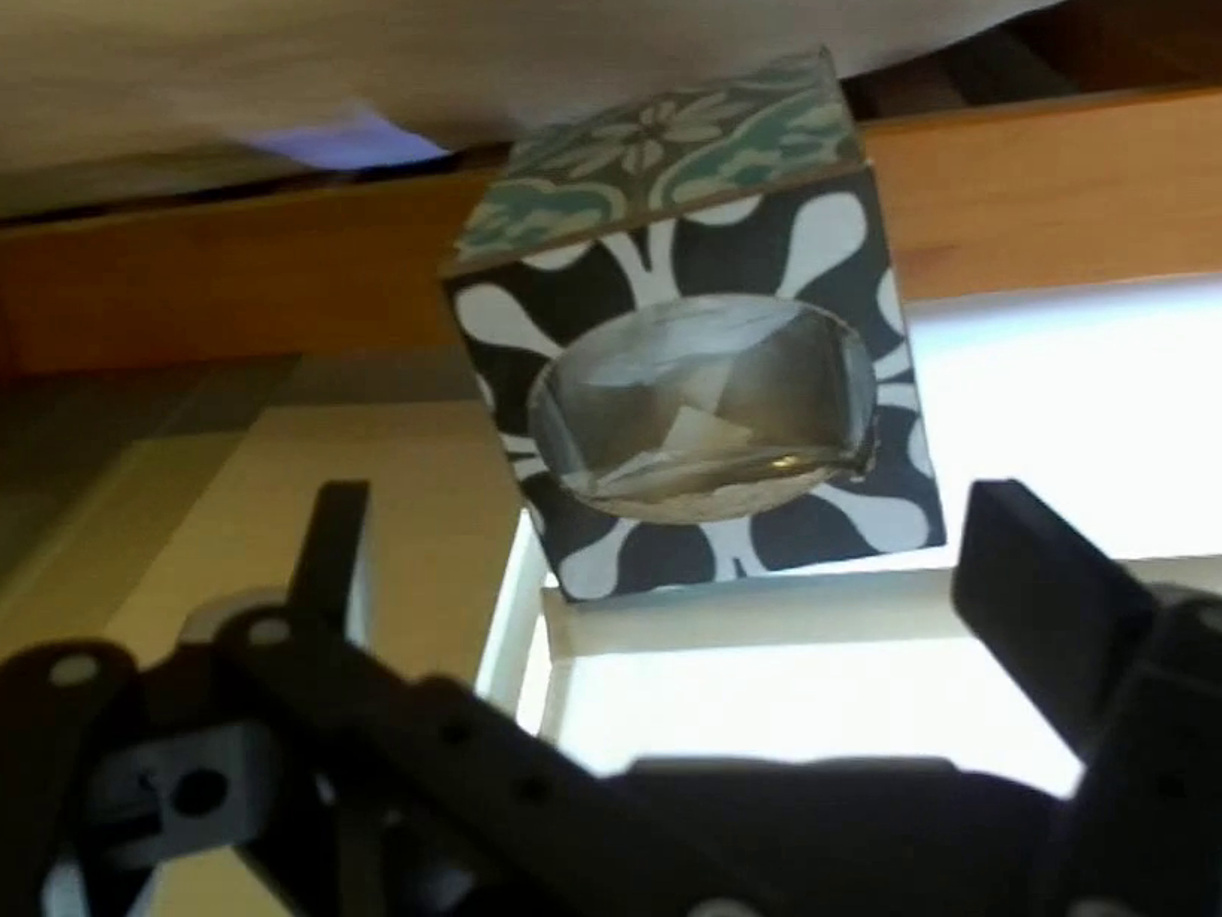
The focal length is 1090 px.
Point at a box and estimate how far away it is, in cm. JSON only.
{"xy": [669, 281], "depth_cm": 27.7}
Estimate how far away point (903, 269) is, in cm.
39.1
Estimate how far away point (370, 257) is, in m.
0.430
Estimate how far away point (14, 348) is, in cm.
48.8
